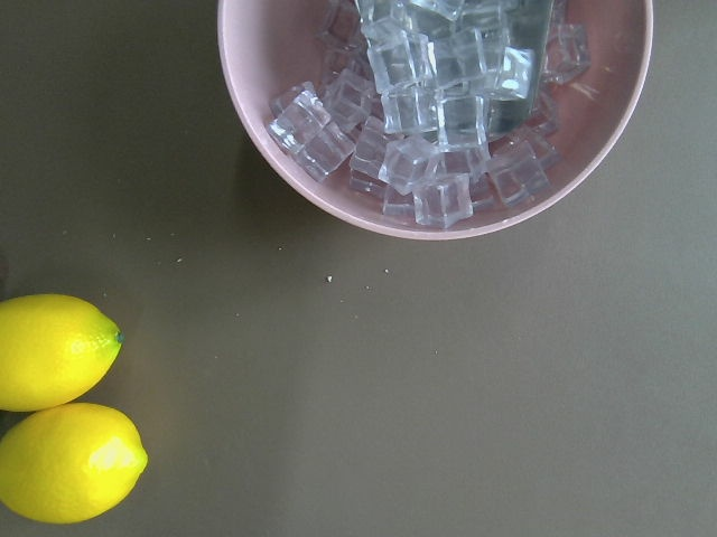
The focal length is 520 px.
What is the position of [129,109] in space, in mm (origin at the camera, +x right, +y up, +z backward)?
(-151, 103, -339)

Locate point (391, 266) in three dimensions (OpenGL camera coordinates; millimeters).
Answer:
(21, 0, -339)

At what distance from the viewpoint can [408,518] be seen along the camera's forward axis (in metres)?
0.342

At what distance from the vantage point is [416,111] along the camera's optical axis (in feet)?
0.826

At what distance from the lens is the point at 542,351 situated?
1.110 feet

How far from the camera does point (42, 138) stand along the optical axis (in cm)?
34.0

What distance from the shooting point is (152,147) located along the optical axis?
1.112 feet

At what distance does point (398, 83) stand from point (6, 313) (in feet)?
0.826

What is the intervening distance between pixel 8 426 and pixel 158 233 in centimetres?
16.2

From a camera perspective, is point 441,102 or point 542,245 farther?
point 542,245

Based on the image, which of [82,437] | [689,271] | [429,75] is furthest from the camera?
[689,271]

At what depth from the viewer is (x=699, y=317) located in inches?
13.24

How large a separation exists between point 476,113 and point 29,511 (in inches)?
12.65

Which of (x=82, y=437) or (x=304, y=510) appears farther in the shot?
(x=304, y=510)

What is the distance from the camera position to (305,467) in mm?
343

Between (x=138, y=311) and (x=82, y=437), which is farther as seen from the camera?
(x=138, y=311)

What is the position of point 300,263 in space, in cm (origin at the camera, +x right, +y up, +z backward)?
(-3.9, 0.2, -33.9)

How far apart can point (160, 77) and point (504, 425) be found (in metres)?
0.320

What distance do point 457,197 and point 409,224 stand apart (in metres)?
0.028

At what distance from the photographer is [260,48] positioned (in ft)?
0.908

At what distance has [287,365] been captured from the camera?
34.1 cm

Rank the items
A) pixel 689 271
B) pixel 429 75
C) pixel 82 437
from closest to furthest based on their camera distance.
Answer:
pixel 429 75 → pixel 82 437 → pixel 689 271

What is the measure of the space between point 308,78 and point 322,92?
0.062 ft
